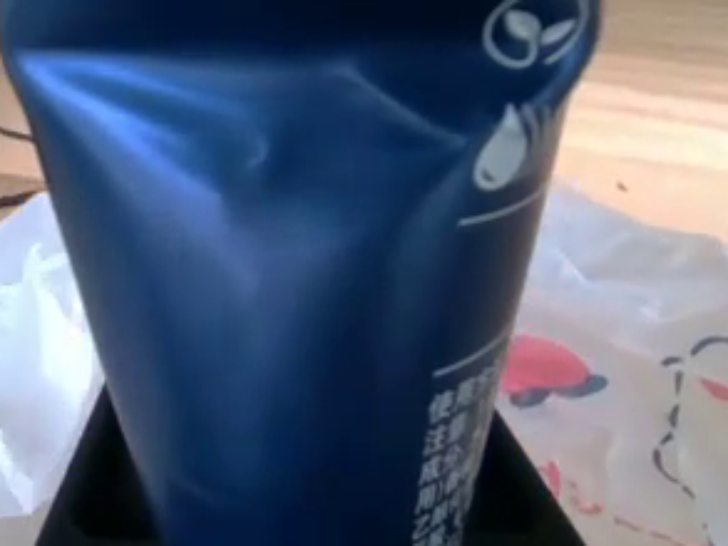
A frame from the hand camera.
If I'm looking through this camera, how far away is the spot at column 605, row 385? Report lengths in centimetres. It's about 22.5 centimetres away.
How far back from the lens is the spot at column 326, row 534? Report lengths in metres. It's roughly 0.065 metres from the lens.
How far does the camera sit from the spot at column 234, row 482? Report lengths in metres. That's 0.062 metres.
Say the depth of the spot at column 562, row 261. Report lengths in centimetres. Maybe 22.9 centimetres.
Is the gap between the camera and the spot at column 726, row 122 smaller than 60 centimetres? yep
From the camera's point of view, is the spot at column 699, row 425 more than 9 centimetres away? yep
